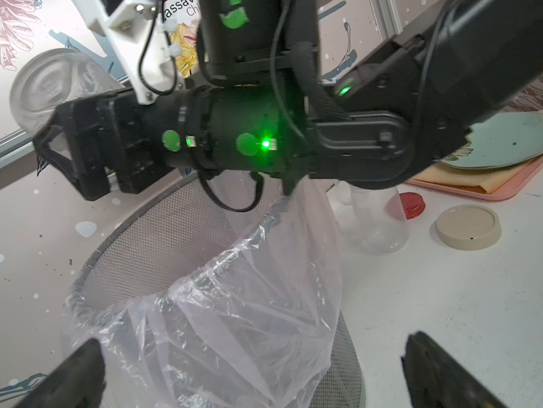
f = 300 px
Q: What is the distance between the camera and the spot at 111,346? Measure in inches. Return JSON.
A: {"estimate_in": 7.1}
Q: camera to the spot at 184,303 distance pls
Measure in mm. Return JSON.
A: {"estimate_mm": 185}
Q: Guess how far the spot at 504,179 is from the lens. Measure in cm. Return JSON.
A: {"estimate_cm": 53.9}
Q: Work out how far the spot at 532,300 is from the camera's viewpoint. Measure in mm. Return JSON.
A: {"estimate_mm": 386}
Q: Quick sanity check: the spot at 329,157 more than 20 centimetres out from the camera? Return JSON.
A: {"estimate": false}
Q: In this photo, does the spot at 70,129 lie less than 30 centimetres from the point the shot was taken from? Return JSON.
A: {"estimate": true}
